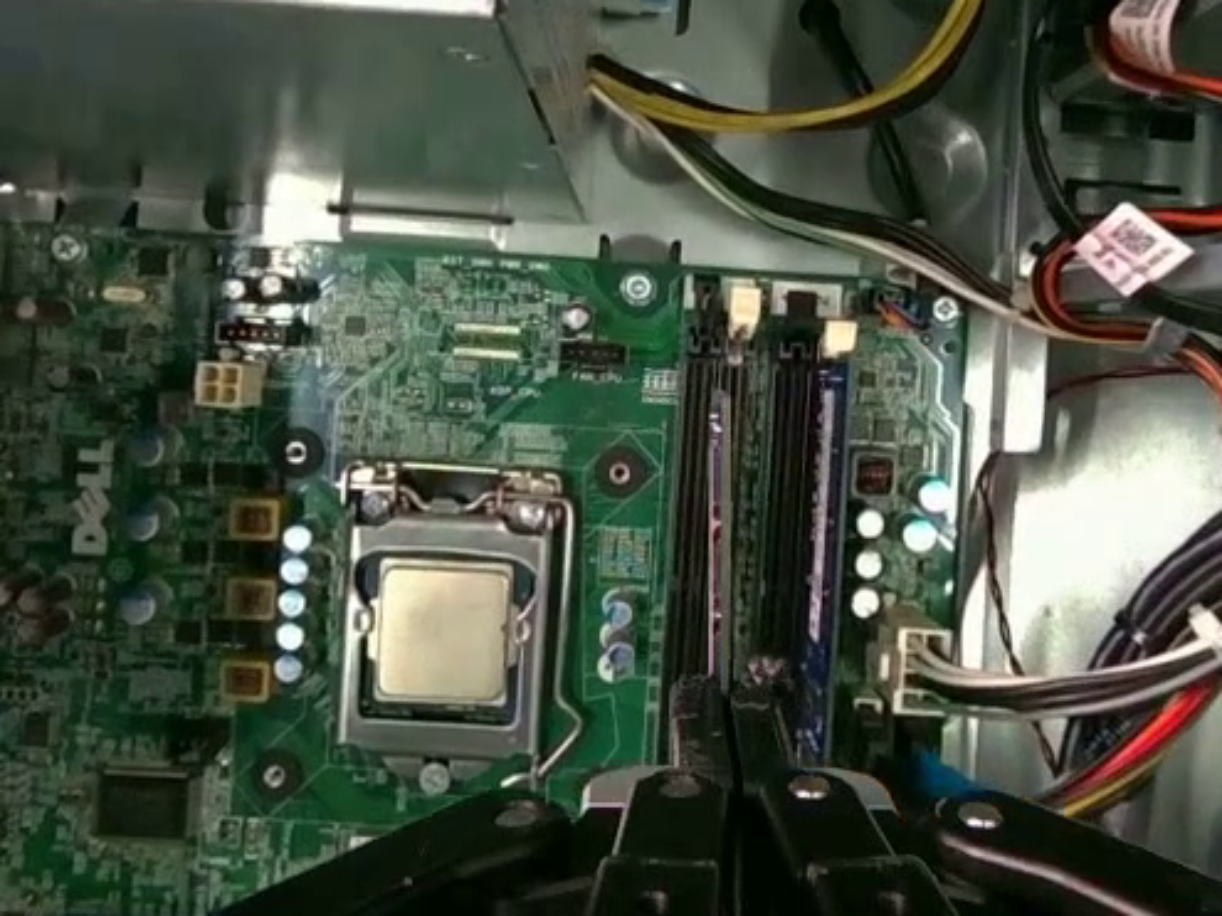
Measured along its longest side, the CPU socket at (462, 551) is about 7.1 cm.
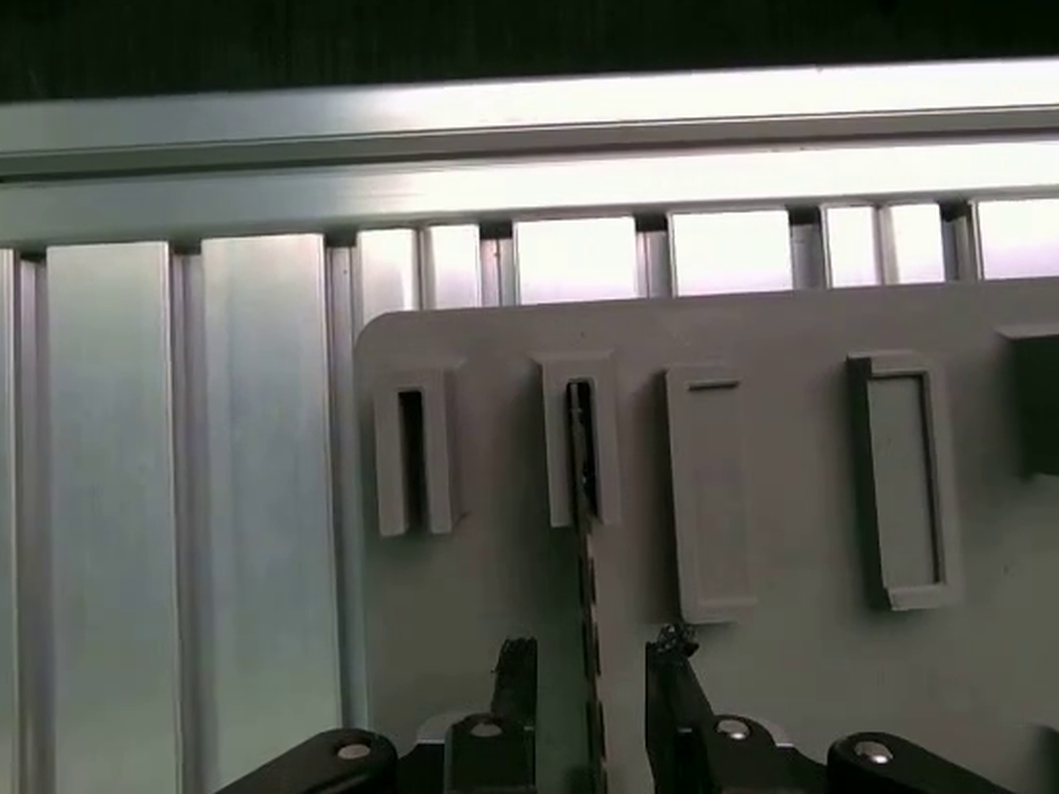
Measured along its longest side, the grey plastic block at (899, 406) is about 5.9 cm.
